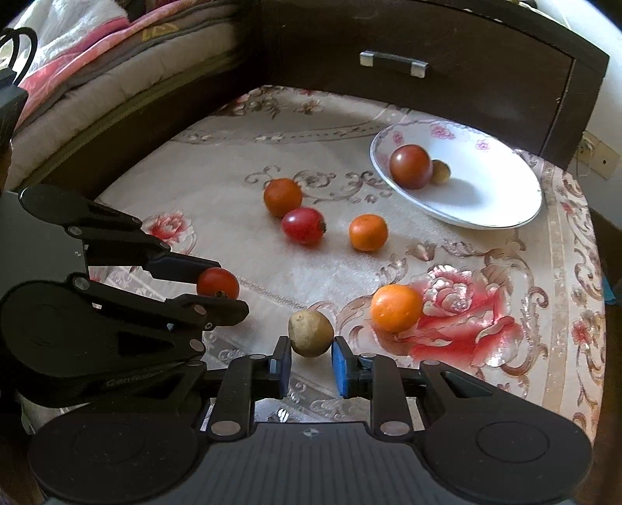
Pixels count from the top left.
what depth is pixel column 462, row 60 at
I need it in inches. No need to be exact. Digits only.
10
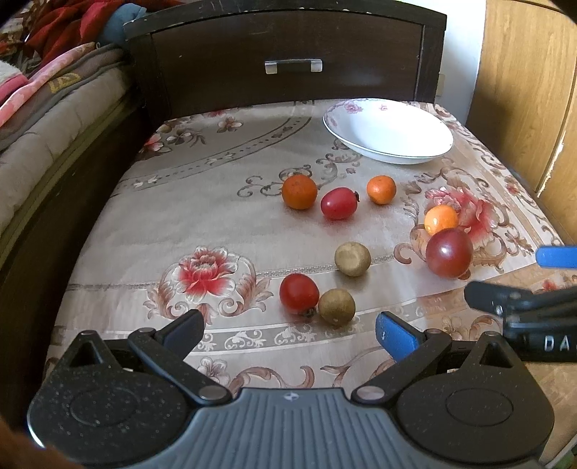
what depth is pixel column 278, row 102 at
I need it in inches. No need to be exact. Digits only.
16
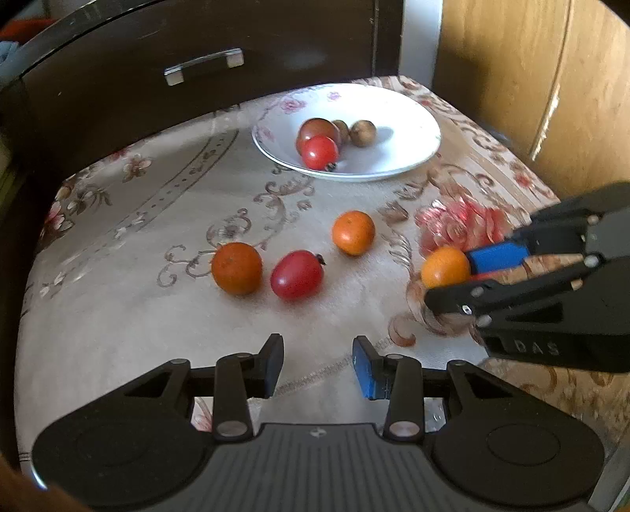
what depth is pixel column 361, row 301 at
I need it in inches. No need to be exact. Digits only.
8
